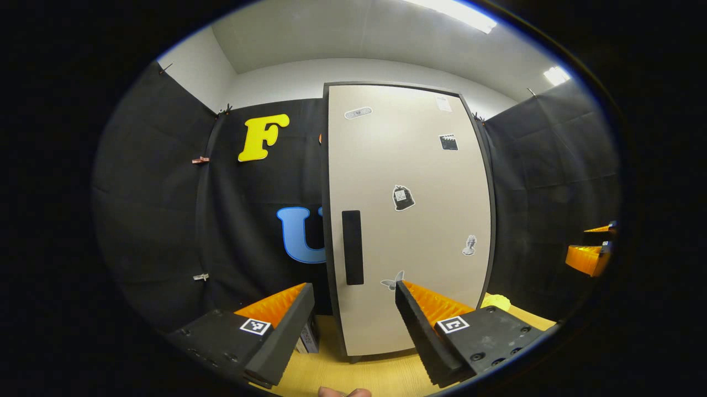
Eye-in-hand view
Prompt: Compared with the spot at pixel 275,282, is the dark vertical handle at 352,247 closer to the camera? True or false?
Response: true

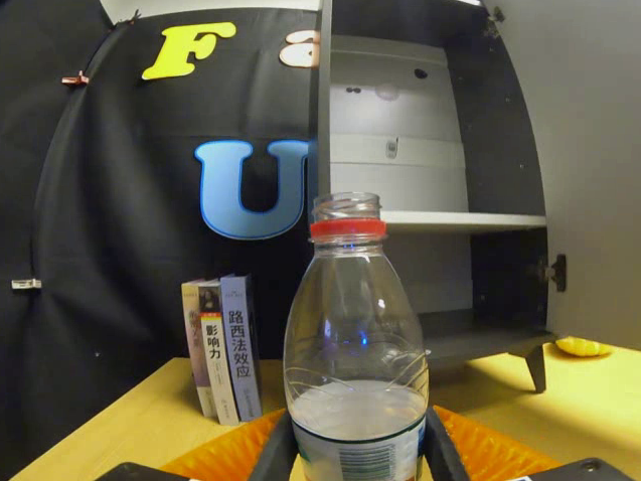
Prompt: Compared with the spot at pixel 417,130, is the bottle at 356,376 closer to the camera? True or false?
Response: true

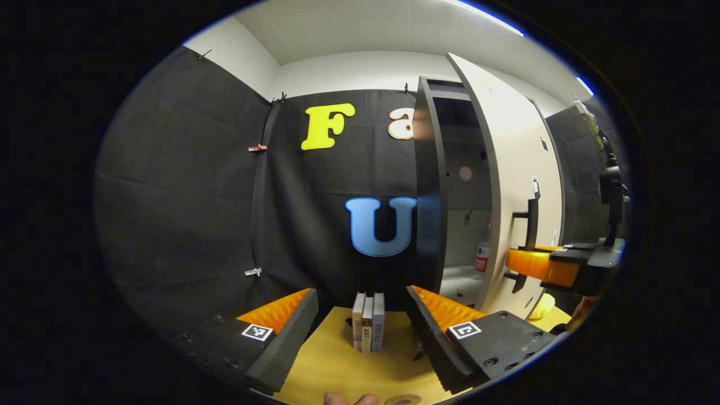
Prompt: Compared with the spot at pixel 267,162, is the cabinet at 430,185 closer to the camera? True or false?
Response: true

